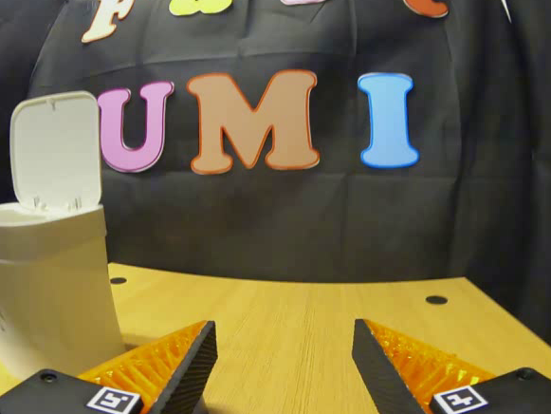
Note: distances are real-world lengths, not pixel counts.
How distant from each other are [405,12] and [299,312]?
39.11 inches

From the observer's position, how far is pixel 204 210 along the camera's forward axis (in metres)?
0.842

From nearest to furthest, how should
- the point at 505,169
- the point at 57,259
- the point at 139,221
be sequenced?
the point at 57,259 < the point at 505,169 < the point at 139,221

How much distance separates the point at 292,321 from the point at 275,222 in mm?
319

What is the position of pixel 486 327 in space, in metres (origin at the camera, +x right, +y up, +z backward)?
(0.416, -0.265, -0.465)

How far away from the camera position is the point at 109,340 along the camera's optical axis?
0.352 metres

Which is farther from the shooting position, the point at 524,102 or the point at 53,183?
the point at 524,102

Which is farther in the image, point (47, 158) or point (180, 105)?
point (180, 105)

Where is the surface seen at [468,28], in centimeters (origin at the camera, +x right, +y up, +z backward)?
(60.7, 64.9, -68.8)

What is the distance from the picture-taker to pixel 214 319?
588 millimetres

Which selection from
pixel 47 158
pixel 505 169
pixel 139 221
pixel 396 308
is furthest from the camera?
pixel 139 221

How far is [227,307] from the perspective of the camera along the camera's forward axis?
650 millimetres

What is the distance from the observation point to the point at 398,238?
77.3 cm

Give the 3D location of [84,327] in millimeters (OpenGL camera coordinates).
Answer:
(-242, -170, -311)

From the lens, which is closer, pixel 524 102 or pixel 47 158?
pixel 47 158

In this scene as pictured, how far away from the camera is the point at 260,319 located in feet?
1.935

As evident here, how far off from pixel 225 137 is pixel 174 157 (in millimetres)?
159

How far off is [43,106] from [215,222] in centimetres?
56.9

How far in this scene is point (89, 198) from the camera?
1.260 feet

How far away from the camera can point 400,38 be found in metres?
0.726

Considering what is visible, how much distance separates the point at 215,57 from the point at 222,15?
7.35 inches

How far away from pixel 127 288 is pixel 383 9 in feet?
3.832

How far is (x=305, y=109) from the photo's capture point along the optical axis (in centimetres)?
77.4
